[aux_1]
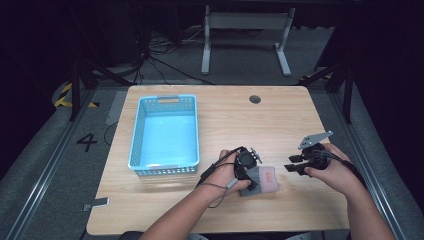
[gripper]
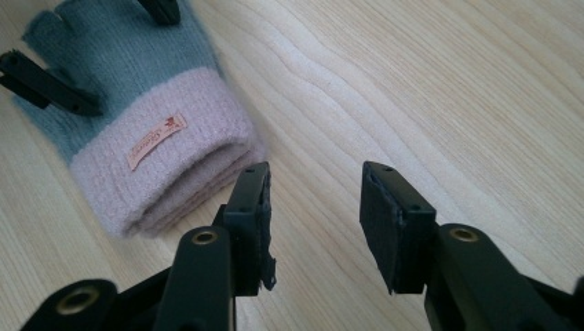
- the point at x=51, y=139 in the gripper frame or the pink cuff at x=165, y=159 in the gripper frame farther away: point at x=51, y=139 in the gripper frame
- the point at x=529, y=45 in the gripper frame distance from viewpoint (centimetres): 18.2
